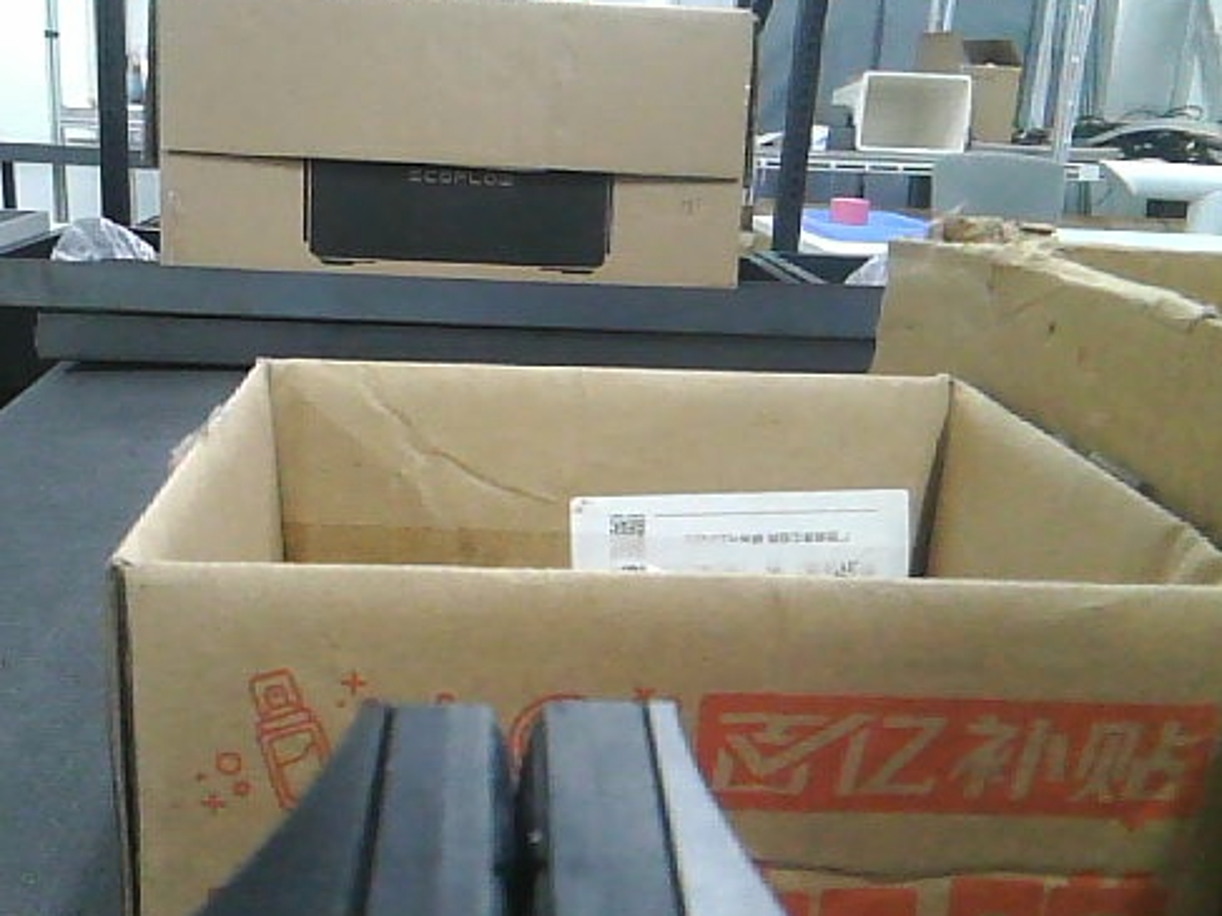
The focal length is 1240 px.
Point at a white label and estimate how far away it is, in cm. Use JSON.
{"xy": [849, 535], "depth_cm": 35.1}
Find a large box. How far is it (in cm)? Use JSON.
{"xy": [1178, 362], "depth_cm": 27.5}
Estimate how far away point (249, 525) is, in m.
0.341
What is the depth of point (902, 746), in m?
0.232
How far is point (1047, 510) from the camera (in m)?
0.312
